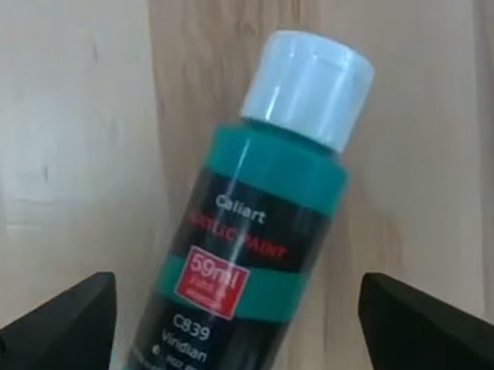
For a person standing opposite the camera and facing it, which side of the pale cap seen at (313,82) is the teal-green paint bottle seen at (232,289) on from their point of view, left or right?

Right.

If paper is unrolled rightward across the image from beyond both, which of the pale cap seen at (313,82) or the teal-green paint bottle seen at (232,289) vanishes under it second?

The pale cap.

